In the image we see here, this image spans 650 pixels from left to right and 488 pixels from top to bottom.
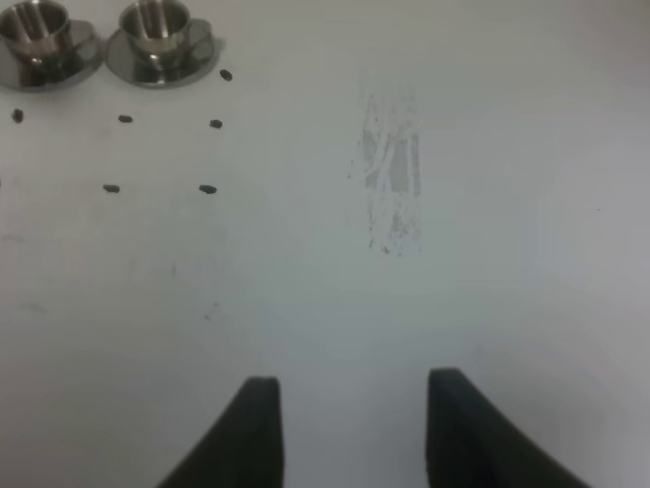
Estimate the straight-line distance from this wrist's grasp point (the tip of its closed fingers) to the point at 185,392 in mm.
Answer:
268

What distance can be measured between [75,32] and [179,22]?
97 mm

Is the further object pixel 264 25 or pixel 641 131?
pixel 264 25

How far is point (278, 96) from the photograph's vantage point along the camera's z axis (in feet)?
1.708

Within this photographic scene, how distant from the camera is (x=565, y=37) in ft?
1.876

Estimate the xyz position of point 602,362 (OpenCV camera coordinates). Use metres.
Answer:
(0.173, 0.071, 0.383)

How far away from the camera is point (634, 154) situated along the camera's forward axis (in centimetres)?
48.6

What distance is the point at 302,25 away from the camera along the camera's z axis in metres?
0.577

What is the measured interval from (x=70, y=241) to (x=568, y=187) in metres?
0.365

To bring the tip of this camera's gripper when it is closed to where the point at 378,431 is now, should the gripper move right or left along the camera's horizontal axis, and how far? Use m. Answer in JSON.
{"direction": "right", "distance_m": 0.027}

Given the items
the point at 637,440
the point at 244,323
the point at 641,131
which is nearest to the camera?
the point at 637,440

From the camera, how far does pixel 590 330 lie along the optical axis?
0.396 m

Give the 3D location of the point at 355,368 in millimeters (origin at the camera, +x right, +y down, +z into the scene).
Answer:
(20, 74, 377)

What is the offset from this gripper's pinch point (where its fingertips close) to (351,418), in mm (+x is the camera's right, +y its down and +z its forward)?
(12, 69, 240)

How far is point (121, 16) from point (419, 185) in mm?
285

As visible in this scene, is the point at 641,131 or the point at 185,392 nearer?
the point at 185,392

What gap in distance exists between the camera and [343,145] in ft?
1.600

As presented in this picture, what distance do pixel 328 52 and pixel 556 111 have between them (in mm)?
203

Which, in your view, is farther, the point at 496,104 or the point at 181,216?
the point at 496,104

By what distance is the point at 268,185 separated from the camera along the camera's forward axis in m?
0.463

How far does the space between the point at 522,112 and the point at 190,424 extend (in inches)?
14.16

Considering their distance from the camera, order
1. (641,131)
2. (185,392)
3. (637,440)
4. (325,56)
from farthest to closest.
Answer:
(325,56), (641,131), (185,392), (637,440)

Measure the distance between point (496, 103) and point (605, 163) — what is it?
0.329 feet

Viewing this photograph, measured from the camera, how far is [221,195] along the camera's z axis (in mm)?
456

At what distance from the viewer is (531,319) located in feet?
1.310

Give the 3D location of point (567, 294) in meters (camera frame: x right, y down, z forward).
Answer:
(0.163, 0.031, 0.411)

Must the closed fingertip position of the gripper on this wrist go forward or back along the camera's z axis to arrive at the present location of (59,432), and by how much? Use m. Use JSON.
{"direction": "back", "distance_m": 0.026}
